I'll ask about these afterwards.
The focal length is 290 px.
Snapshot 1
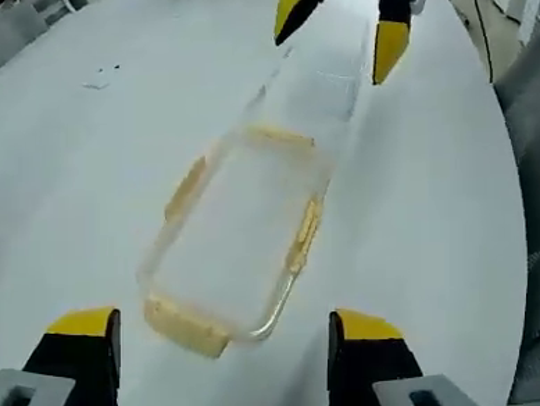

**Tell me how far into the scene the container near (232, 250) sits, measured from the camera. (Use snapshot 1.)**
Depth: 22.0 cm.

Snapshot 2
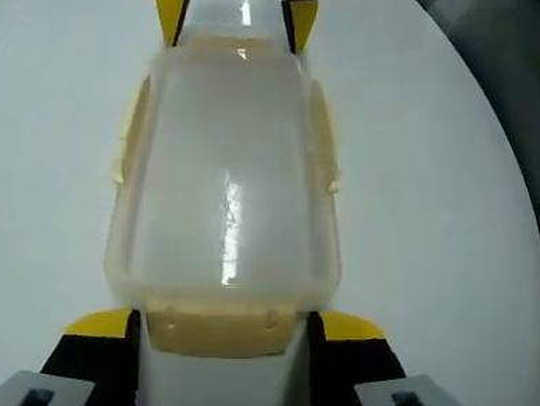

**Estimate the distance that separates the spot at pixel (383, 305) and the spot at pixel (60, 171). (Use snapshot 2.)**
19.6 cm

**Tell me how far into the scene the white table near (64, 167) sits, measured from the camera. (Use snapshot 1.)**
The white table near (64, 167) sits about 27.6 cm away.

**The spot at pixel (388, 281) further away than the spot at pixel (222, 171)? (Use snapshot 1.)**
No

